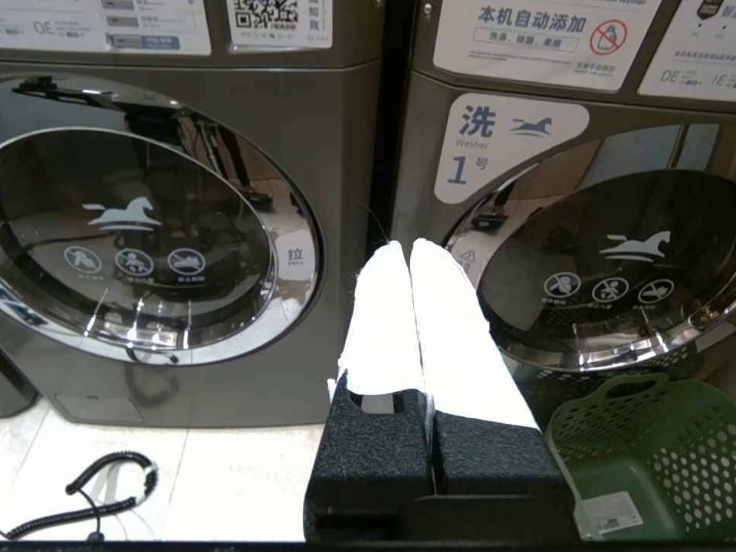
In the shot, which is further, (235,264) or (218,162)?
(235,264)

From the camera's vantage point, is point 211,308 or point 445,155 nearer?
point 445,155

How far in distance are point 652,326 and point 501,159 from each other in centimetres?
45.6

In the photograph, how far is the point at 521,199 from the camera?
62.5 centimetres

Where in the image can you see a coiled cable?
(104, 478)

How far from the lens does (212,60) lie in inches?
19.95

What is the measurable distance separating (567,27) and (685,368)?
0.72 m

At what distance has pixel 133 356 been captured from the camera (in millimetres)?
882

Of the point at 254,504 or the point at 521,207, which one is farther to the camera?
the point at 254,504

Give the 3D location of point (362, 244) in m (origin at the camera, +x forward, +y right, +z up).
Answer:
(0.752, -0.009, 0.048)

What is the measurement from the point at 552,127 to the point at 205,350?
654 millimetres

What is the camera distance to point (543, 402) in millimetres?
994

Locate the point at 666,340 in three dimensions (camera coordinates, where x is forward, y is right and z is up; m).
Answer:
(0.833, 0.499, -0.108)

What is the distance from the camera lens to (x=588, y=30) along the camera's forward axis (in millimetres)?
466

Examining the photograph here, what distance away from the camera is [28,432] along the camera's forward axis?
110.7 cm

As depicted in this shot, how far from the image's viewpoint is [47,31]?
0.47m

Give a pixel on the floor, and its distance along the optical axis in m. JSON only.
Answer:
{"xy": [219, 475], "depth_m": 1.076}

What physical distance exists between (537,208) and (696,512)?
82.6cm

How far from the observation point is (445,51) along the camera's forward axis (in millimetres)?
498
